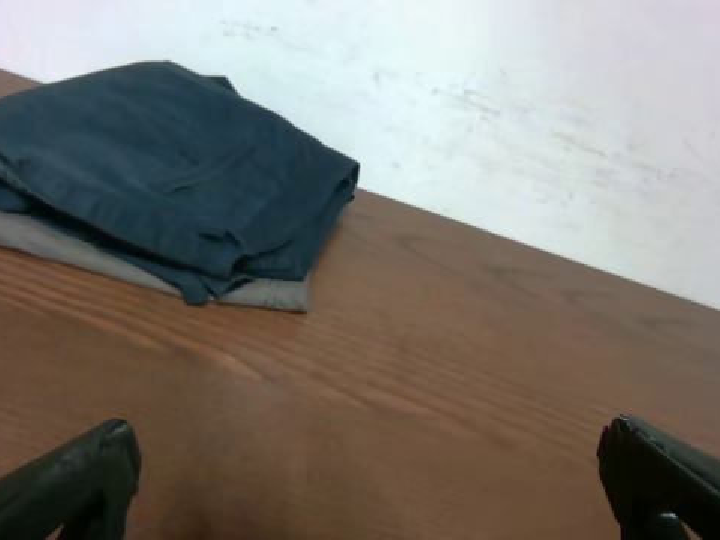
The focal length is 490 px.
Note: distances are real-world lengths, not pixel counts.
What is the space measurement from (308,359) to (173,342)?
0.089m

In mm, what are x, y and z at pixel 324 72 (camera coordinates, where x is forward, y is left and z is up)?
(533, 38, 216)

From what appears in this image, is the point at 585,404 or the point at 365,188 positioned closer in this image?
the point at 585,404

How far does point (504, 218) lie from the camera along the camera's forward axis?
0.611 meters

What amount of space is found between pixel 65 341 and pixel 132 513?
119mm

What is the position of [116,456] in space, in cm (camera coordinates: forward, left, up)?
(8.9, 4.5, -3.4)

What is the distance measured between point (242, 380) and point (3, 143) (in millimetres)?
229

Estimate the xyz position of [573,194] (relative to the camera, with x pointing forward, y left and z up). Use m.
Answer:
(0.586, -0.260, 0.092)

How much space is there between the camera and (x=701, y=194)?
1.881 feet

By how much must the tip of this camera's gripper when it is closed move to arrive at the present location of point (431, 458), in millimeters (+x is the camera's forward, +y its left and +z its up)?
(209, -44, -84)

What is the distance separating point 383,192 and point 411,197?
3.6cm

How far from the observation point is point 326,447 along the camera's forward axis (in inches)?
11.29

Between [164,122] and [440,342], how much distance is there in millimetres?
305

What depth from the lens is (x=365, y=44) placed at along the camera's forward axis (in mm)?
513

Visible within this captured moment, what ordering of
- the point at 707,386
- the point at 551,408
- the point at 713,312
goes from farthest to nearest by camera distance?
the point at 713,312, the point at 707,386, the point at 551,408

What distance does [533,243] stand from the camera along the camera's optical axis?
62.8 cm

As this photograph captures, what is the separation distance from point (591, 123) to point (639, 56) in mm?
79

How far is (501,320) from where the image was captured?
0.463 metres

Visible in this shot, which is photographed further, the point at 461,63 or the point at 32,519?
the point at 461,63

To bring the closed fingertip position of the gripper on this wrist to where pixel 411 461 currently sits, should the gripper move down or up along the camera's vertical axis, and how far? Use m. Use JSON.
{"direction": "down", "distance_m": 0.083}

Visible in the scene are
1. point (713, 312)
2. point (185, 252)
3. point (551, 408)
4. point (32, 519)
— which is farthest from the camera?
point (713, 312)

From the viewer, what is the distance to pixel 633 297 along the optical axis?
0.605 meters

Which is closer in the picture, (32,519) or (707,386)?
(32,519)

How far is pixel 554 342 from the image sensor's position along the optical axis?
0.459 meters

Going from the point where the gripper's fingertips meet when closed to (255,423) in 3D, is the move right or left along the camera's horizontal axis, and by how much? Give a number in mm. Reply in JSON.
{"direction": "left", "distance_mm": 62}

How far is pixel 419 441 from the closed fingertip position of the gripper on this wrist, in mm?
232

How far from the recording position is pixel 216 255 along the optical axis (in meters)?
0.342
